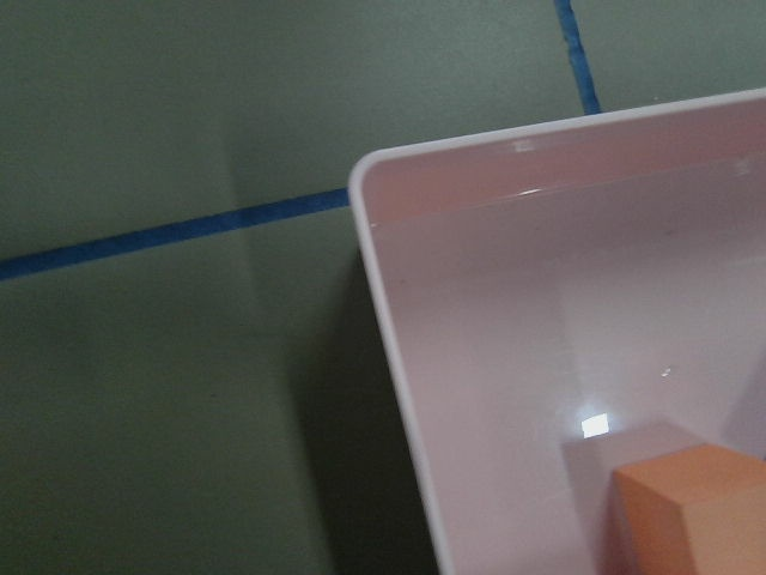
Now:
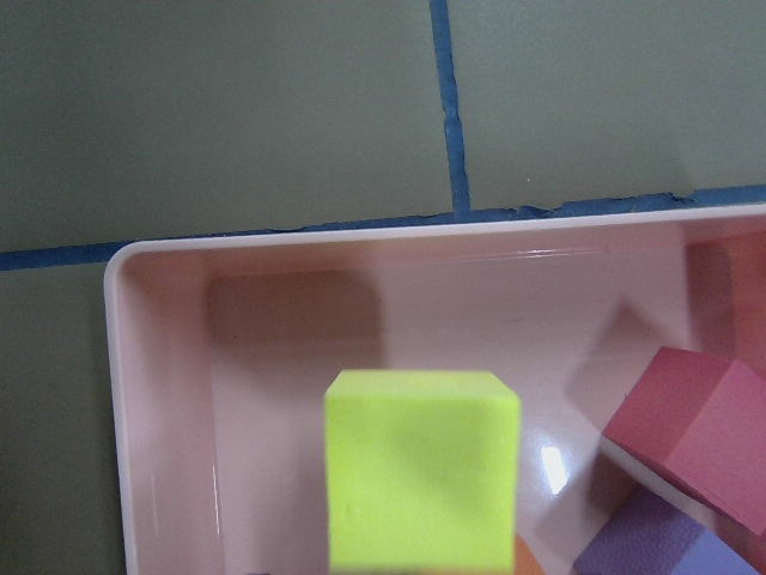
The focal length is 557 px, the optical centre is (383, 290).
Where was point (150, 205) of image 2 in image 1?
[301, 163]
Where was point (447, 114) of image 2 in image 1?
[569, 44]
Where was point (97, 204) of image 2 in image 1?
[249, 168]
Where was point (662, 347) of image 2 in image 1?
out of view
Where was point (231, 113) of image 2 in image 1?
[367, 65]
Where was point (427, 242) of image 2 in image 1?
[629, 133]
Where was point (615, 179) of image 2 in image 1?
[734, 88]
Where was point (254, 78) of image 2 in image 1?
[384, 30]
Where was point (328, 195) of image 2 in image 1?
[471, 133]
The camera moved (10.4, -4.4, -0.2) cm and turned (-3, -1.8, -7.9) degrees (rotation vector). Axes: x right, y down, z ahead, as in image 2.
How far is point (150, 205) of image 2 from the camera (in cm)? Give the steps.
In image 1: (301, 163)
Lens distortion: small
With the camera's turn undone = (301, 163) rotated by (3, 1.8, 7.9) degrees = (338, 124)
Parallax in x = 338 - 150 = 188 px
Pixels from centre = 338 - 383 = -45 px
Depth = (focal length · move right - pixels from centre · move ahead) / parallax = (557 · 10.4 - (-45) · (-0.2)) / 188 = (5792.8 - 9) / 188 = 5783.8 / 188 = 30.8 cm
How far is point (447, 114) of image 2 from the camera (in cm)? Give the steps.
In image 1: (569, 44)
Lens distortion: small
With the camera's turn undone = (569, 44) rotated by (3, 1.8, 7.9) degrees = (629, 36)
Parallax in x = 629 - 447 = 182 px
Pixels from centre = 629 - 383 = 246 px
Depth = (focal length · move right - pixels from centre · move ahead) / parallax = (557 · 10.4 - 246 · (-0.2)) / 182 = (5792.8 - (-49.2)) / 182 = 5842 / 182 = 32.1 cm
